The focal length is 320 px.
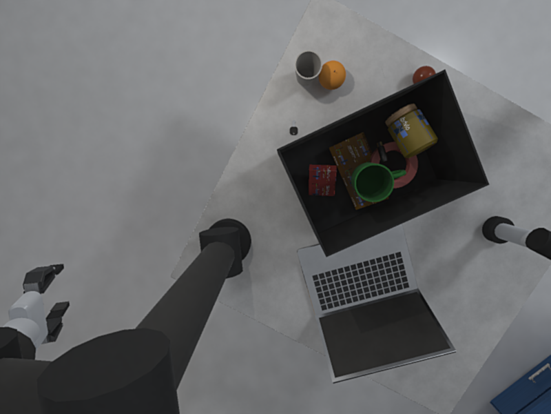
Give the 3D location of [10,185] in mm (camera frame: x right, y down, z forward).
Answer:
(-1323, -105, 1583)

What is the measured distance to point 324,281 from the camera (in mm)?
924

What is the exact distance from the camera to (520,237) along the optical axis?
78.2 cm

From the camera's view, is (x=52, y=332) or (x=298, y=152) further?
(x=298, y=152)

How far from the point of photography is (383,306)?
908 mm

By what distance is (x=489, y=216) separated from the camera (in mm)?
905

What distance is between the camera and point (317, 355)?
1.68 m

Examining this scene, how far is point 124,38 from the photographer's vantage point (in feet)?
4.87

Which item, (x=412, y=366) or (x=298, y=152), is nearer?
(x=298, y=152)

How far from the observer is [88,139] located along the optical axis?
1.55 meters

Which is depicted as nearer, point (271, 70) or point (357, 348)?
point (357, 348)

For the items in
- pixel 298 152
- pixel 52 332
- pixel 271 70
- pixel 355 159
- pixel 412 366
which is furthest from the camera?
pixel 271 70

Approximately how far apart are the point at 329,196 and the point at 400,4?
3.697 ft

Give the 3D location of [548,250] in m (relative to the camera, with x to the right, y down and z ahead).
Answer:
(0.607, 0.096, 0.704)

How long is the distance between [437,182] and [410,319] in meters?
0.38

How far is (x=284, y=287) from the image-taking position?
942mm

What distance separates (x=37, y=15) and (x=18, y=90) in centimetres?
35.5

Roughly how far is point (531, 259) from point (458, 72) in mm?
575

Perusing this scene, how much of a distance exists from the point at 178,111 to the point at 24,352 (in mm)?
1287

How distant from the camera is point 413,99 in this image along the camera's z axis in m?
0.82

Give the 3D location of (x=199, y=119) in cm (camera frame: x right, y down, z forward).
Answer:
(-36.7, -42.0, 152.7)

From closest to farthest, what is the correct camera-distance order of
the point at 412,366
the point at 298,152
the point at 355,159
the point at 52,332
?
the point at 52,332 → the point at 355,159 → the point at 298,152 → the point at 412,366

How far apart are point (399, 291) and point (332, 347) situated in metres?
0.26
